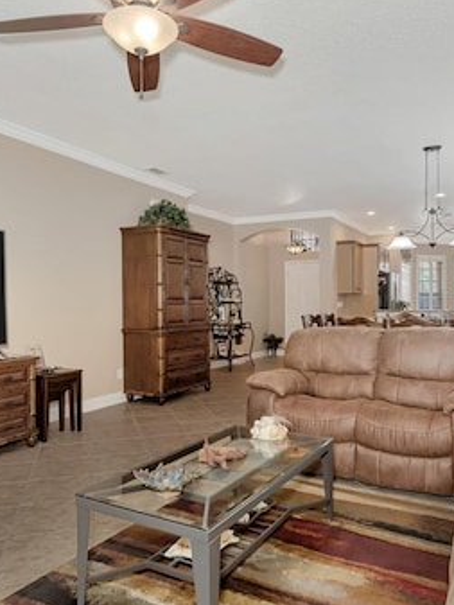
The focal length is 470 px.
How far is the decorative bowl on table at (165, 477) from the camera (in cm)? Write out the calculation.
Edges: (134, 476), (207, 470)
Physical size: about 30.5 cm
Size in pixels = sqrt((207 - 134)^2 + (476 - 470)^2) = 73 px
Depth = focal length * physical size / size in pixels = 470 * 30.5 / 73 = 196.4 cm
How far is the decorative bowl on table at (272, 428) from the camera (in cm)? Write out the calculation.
Edges: (250, 428), (289, 428)
Physical size: about 21.1 cm
Size in pixels = 289 - 250 = 39 px
Depth = focal length * physical size / size in pixels = 470 * 21.1 / 39 = 254.3 cm
